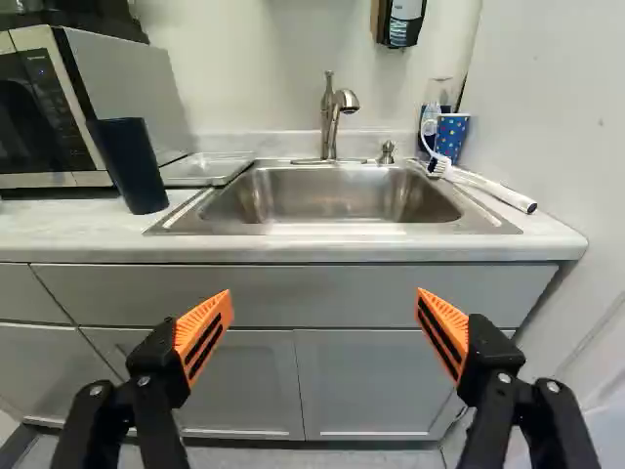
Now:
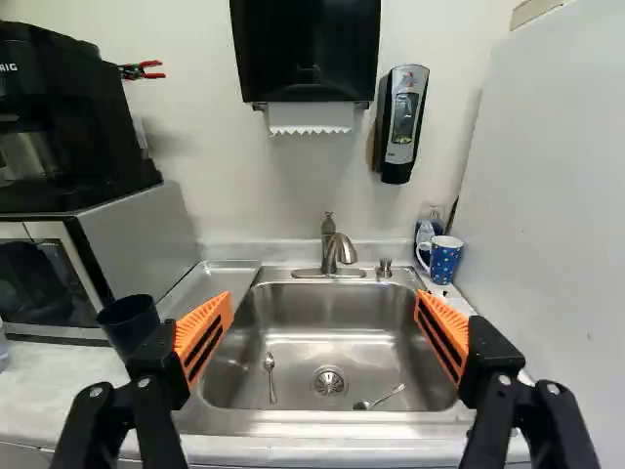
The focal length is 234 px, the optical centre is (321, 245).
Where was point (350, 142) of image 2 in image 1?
[352, 5]
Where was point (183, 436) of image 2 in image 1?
[180, 237]
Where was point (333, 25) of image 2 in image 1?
out of view
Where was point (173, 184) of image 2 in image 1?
[161, 50]
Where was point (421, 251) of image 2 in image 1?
[426, 136]
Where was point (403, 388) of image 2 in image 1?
hidden
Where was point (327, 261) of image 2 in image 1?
[327, 144]
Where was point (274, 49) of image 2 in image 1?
out of view
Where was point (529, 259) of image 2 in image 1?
[541, 85]
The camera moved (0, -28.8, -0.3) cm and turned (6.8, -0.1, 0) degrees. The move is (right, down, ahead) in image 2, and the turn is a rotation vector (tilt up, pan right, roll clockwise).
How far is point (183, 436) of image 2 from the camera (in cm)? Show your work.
Same point in image 1: (180, 237)
Lens distortion: small
Corrected for the turn = (180, 237) rotated by (-6.8, 0.1, 0) degrees = (180, 265)
Parallax in y = 265 - 436 = -171 px
Pixels from centre = 265 - 245 = 20 px
Depth = (focal length × move down - pixels from centre × move ahead) / parallax = (234 × (-28.8) - 20 × (-0.3)) / (-171) = (-6739.2 - (-6)) / (-171) = -6733.2 / (-171) = 39.4 cm
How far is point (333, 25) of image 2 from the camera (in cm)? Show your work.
Same point in image 1: out of view, so can't triangulate
Depth ≈ 44.7 cm
